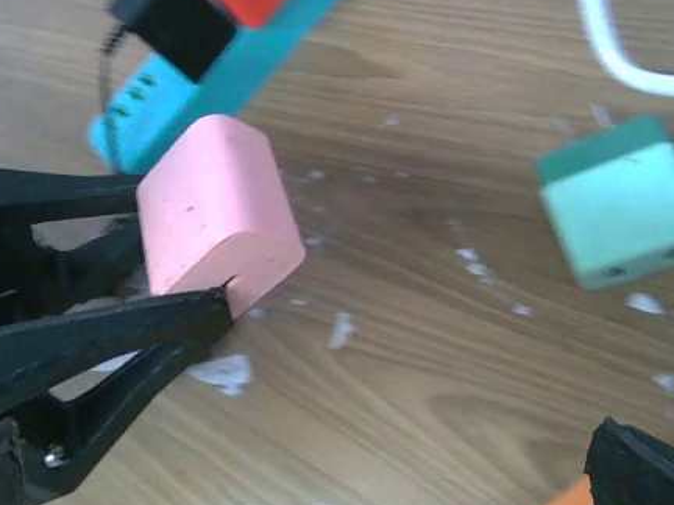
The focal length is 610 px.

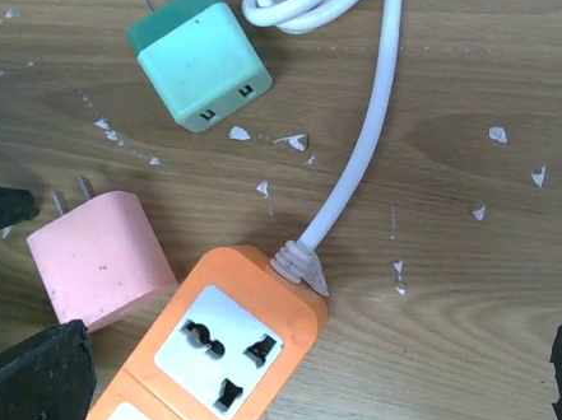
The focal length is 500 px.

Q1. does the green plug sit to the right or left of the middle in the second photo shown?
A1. left

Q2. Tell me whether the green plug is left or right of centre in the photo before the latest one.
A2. right

